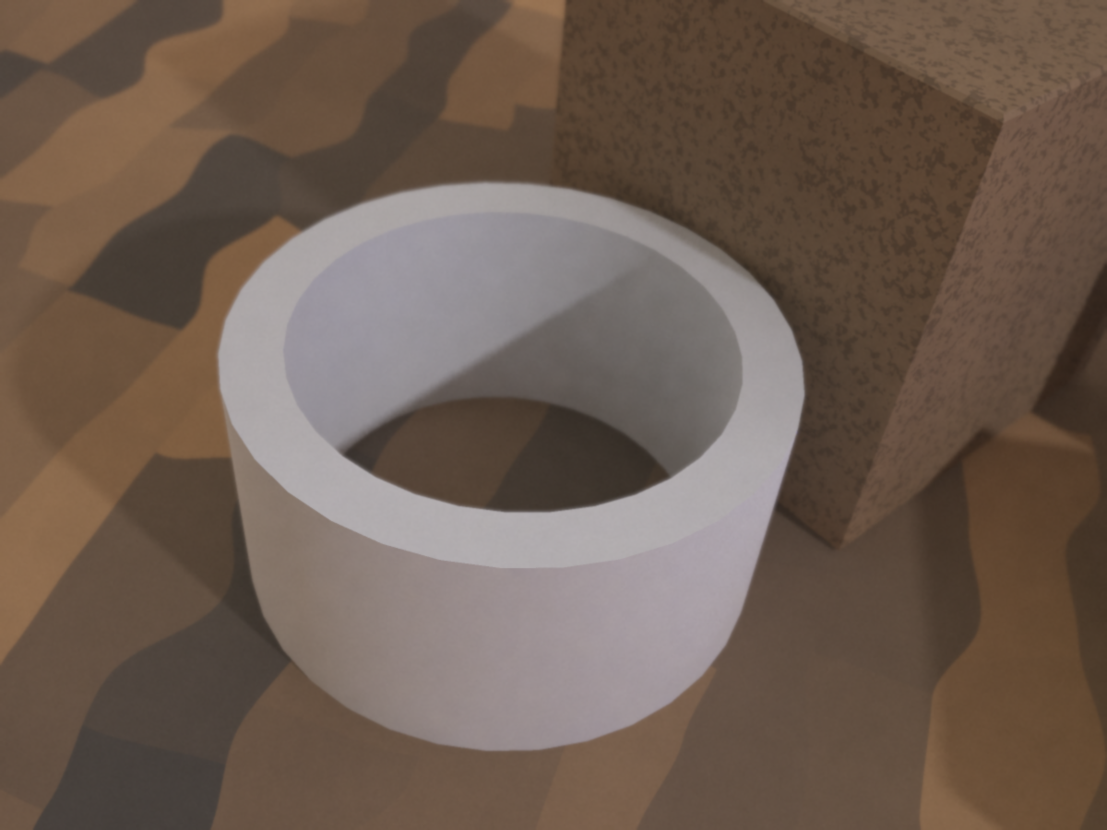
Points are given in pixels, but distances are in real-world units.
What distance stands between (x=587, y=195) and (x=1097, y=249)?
10.0cm

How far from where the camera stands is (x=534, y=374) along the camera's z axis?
247 millimetres

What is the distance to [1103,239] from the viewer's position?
223 millimetres

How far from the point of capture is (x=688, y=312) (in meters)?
0.214

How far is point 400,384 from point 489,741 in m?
0.082

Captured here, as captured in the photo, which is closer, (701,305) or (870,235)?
(870,235)

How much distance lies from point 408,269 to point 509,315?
0.026 m

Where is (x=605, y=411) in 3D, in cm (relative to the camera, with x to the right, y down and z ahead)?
(1.1, -0.1, 24.7)

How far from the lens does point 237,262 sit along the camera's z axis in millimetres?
280

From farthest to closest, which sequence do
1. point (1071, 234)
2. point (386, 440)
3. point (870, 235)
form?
point (386, 440)
point (1071, 234)
point (870, 235)

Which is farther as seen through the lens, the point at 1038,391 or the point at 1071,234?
the point at 1038,391

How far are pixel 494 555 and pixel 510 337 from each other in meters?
0.090

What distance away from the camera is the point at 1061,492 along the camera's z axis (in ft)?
0.801

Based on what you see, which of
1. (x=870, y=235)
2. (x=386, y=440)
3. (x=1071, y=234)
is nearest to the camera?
(x=870, y=235)

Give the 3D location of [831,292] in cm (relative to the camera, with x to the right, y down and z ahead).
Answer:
(4.8, -2.1, 20.0)

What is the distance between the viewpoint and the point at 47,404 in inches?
9.46

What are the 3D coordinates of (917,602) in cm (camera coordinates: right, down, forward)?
(6.9, 3.6, 22.0)

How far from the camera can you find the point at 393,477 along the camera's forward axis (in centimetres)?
23.3

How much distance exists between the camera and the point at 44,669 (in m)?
0.195

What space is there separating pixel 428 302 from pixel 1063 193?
117mm

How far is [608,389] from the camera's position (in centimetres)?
24.3

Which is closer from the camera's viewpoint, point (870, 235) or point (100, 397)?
point (870, 235)

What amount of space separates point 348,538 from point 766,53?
0.340 ft
